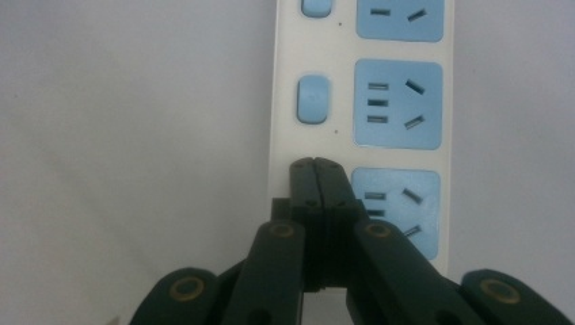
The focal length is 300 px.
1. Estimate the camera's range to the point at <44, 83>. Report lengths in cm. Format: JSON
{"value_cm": 14.1}
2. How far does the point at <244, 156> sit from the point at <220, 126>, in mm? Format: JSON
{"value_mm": 19}
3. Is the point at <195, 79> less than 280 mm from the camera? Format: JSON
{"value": true}
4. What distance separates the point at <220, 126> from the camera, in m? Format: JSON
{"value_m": 0.143}
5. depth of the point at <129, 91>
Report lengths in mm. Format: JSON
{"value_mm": 142}
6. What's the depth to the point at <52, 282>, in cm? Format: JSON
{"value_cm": 13.8}
